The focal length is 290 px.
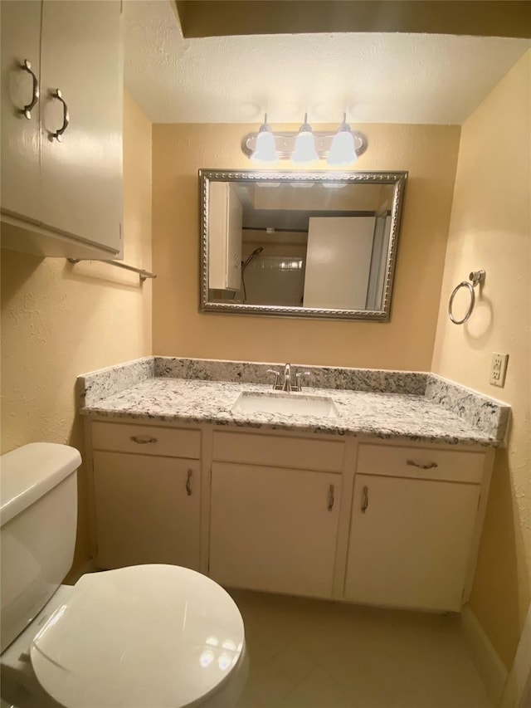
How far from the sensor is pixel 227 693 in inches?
25.5

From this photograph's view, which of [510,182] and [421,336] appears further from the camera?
[421,336]

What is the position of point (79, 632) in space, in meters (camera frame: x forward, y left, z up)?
(0.70, 0.44, -0.67)

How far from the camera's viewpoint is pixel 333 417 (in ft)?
3.95

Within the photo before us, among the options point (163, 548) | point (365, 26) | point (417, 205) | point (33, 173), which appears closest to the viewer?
point (33, 173)

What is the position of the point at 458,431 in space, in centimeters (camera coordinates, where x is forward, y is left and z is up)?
(109, -71, -29)

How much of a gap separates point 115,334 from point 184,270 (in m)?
0.50

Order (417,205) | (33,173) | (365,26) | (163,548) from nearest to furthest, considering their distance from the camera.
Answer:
(33,173)
(365,26)
(163,548)
(417,205)

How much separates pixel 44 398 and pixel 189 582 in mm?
746

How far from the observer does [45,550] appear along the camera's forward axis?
797mm

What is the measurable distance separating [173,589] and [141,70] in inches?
70.8

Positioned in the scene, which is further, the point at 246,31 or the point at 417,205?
the point at 417,205

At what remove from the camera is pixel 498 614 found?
40.4 inches

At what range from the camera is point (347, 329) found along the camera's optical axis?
1.56 metres

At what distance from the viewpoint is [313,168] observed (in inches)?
57.4

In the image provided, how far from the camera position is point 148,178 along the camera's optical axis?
4.95 ft

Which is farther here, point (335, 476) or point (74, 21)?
point (335, 476)

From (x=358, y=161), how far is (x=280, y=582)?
191cm

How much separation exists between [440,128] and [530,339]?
1.11 m

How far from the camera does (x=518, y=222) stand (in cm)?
102

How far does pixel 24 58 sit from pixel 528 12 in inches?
58.8

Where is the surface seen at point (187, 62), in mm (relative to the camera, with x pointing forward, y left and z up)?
(1107, 292, 1094)

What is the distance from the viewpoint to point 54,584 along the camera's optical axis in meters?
0.83
